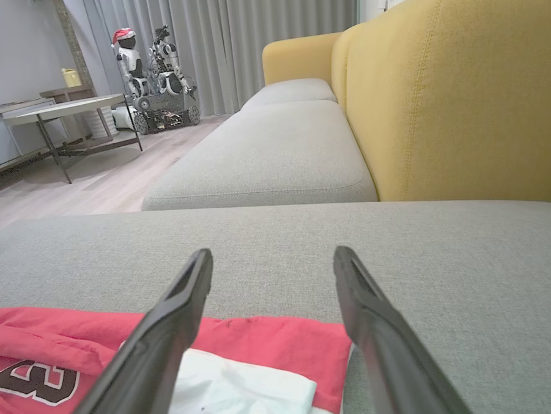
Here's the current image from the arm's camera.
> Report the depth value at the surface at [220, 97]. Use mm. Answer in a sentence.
It's about 3812 millimetres away.
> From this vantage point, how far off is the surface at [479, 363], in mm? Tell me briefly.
213 millimetres, roughly.
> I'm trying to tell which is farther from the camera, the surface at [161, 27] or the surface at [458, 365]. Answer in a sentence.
The surface at [161, 27] is the more distant one.
